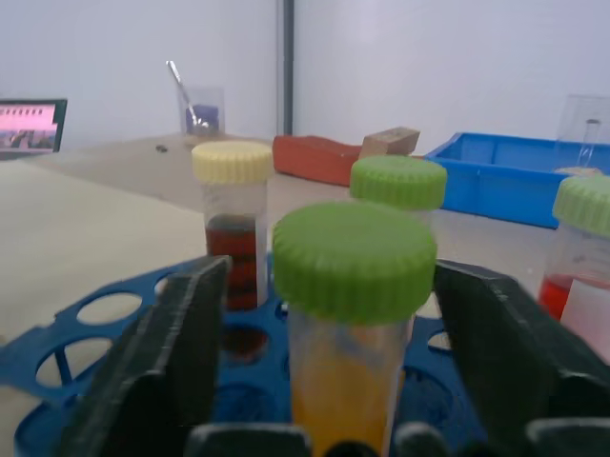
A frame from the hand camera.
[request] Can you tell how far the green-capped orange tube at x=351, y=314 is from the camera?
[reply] 0.074 meters.
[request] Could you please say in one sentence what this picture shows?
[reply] Dark gripper fingers are positioned around a green-capped tube of orange liquid, with other capped tubes and a blue rack on a table.
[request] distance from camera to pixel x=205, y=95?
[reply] 0.732 meters.
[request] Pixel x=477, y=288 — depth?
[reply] 0.079 meters.
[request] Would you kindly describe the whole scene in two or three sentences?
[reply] A gripper with dark fingers is around a green-capped tube of orange liquid, above a blue rack with round holes. Nearby are a tube with a pale yellow cap and dark red contents, and more green-capped tubes, one of them holding red liquid. Further back on the light table are a blue bin, a red object, a wooden-looking block and a clear cup, with a screen at the left and pale walls behind.
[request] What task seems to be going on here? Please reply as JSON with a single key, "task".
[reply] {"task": "picking up or placing a green-capped tube at a blue rack"}
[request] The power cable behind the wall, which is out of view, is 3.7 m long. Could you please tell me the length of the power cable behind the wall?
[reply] 3.7 m
